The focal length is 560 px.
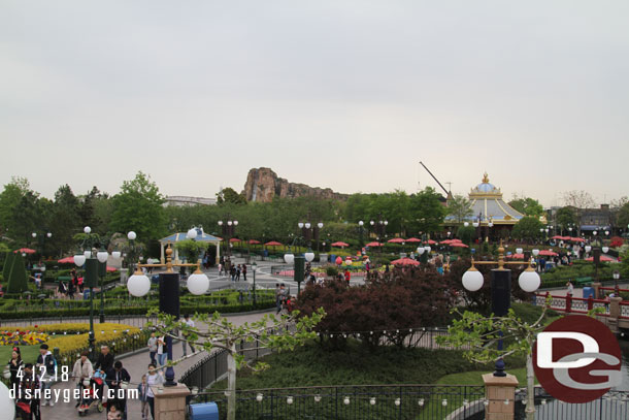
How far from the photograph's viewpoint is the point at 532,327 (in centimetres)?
883

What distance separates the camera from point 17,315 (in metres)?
25.7

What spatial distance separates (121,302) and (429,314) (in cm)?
1574

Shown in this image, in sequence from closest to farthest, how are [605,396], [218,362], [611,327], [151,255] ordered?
1. [605,396]
2. [218,362]
3. [611,327]
4. [151,255]

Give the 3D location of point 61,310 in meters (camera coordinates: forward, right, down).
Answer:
(26.12, -11.72, 4.63)

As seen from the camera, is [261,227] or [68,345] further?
[261,227]

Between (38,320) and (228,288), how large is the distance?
10.9 m

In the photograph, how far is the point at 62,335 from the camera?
69.6 ft

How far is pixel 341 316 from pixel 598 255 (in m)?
21.5

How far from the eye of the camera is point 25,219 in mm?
48562

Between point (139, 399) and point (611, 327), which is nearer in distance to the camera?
point (139, 399)

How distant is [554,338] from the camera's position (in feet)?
25.6

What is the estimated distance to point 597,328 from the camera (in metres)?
7.52

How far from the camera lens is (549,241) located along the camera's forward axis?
2837 inches

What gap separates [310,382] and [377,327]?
3.15 metres

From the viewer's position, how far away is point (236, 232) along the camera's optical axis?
66688mm

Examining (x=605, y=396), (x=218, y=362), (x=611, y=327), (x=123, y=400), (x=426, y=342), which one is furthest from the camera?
(x=611, y=327)

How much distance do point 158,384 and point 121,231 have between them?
44.0m

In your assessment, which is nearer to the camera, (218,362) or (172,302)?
(172,302)

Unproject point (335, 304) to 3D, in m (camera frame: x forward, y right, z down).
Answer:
(16.30, 0.61, 2.74)

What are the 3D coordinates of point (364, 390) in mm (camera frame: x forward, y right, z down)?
(13531, 1199, 4326)

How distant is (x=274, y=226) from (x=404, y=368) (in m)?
52.2

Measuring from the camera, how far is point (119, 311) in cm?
2577
